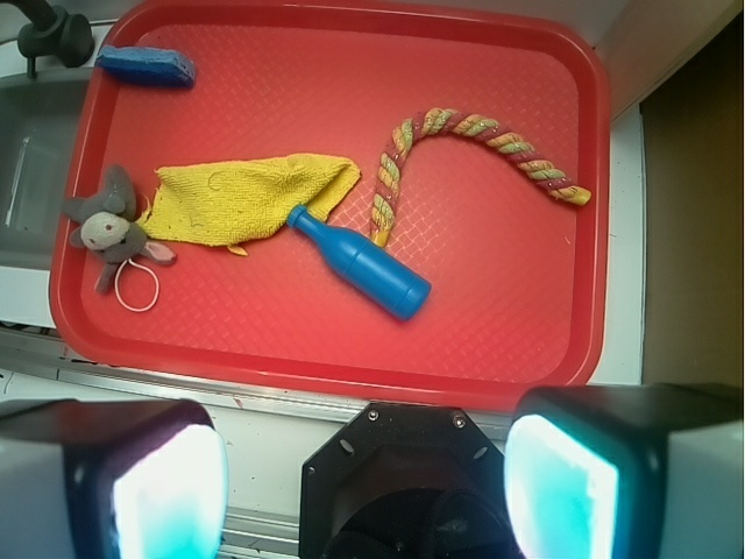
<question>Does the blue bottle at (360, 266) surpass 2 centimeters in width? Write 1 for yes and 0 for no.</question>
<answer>1</answer>
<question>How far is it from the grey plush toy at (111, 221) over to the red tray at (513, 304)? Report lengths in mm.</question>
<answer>~301 millimeters.</answer>
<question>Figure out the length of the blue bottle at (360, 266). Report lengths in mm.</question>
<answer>~114 millimeters.</answer>
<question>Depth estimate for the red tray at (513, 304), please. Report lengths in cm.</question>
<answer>~28.5 centimeters.</answer>
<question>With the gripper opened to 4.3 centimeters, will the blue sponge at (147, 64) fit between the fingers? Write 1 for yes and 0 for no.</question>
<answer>1</answer>
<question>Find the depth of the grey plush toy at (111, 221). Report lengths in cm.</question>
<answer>~26.9 centimeters.</answer>
